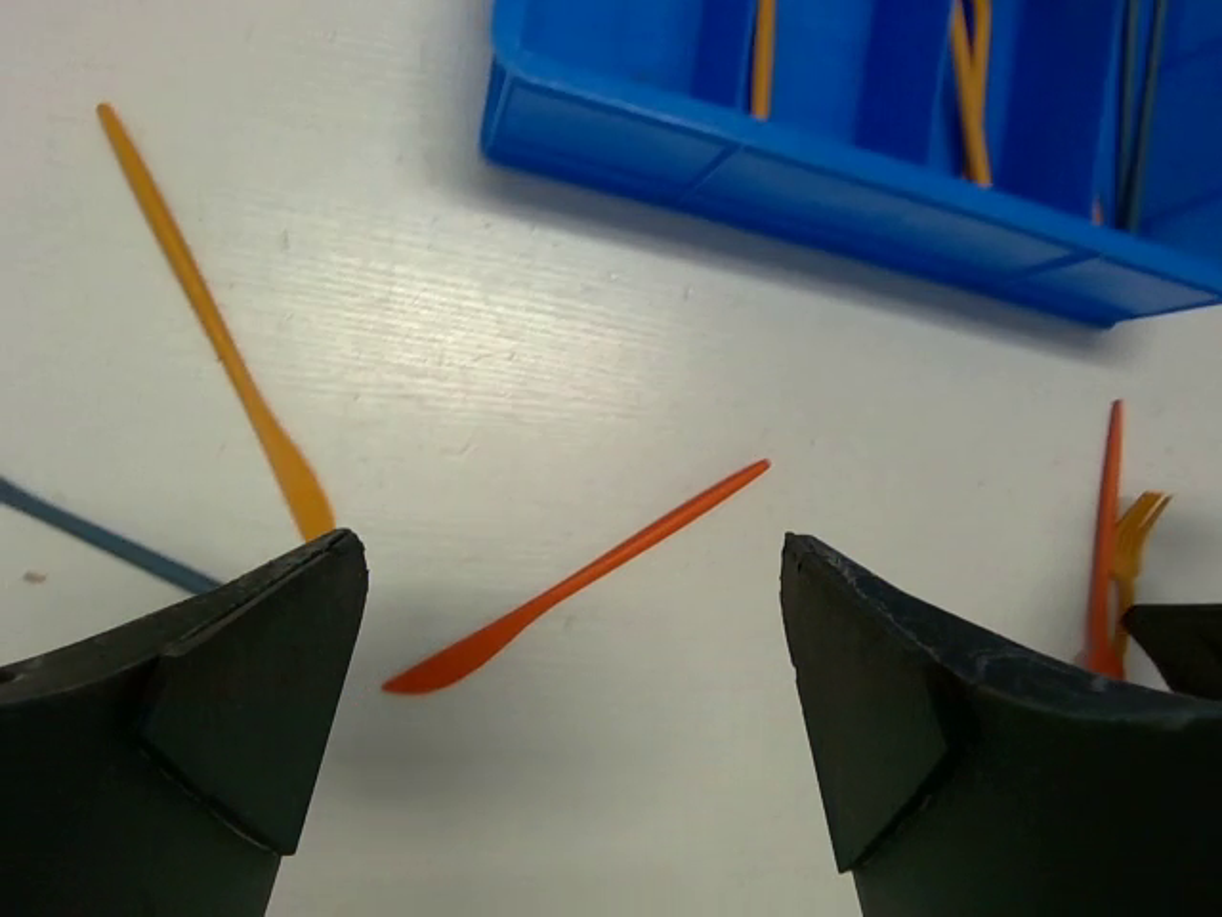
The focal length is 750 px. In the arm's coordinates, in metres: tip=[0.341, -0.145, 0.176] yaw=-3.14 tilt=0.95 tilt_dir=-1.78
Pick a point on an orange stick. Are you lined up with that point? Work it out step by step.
Orange stick: pixel (472, 650)
Spot straight below the gripper: (469, 520)
Offset right in the picture: about 0.002 m
Offset up in the picture: about -0.053 m
Picture right, in the arm's axes = (cos(yaw), sin(yaw)) = (cos(-3.14), sin(-3.14)) = (-1.000, -0.002)
Picture up, in the arm's axes = (-sin(yaw), cos(yaw)) = (0.002, -1.000)
Move = offset right * picture right + offset up * picture up = 0.002 * (-1.000, -0.002) + (-0.053) * (0.002, -1.000) = (-0.002, 0.053) m
New position = tip + move = (0.341, -0.145) + (-0.002, 0.053) = (0.339, -0.092) m
Length of the move = sqrt((-0.002)^2 + 0.053^2) = 0.053 m
Lined up (within 0.02 m)? 0.053 >= 0.02, so no
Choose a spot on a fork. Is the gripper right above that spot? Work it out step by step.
Fork: pixel (1135, 526)
Spot straight below the gripper: (469, 520)
Offset right in the picture: about 0.349 m
Offset up in the picture: about -0.005 m
Picture right, in the arm's axes = (cos(yaw), sin(yaw)) = (cos(-3.14), sin(-3.14)) = (-1.000, -0.002)
Picture up, in the arm's axes = (-sin(yaw), cos(yaw)) = (0.002, -1.000)
Move = offset right * picture right + offset up * picture up = 0.349 * (-1.000, -0.002) + (-0.005) * (0.002, -1.000) = (-0.349, 0.004) m
New position = tip + move = (0.341, -0.145) + (-0.349, 0.004) = (-0.008, -0.141) m
Length of the move = sqrt((-0.349)^2 + 0.004^2) = 0.349 m
Lined up (within 0.02 m)? 0.349 >= 0.02, so no
